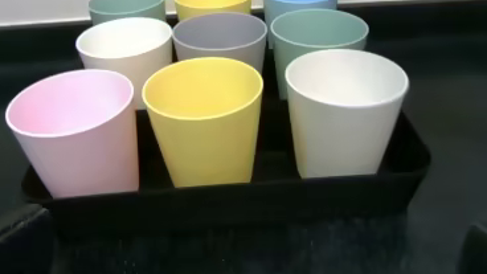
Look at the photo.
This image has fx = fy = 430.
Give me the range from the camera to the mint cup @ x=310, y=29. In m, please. The depth of the mint cup @ x=310, y=29 is 0.365 m.
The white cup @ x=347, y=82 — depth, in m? Seen from the camera, the white cup @ x=347, y=82 lies at a depth of 0.292 m.
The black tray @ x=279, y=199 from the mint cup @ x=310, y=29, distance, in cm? A string stretched from the black tray @ x=279, y=199 to the mint cup @ x=310, y=29 would measure 16.3 cm.
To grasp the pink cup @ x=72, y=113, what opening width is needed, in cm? To grasp the pink cup @ x=72, y=113, the gripper must open about 6.6 cm.
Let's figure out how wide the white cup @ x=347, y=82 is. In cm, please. A grasp on the white cup @ x=347, y=82 requires a jaw opening of about 6.3 cm.
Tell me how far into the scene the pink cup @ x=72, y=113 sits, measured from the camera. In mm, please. The range from the camera to the pink cup @ x=72, y=113 is 285 mm.
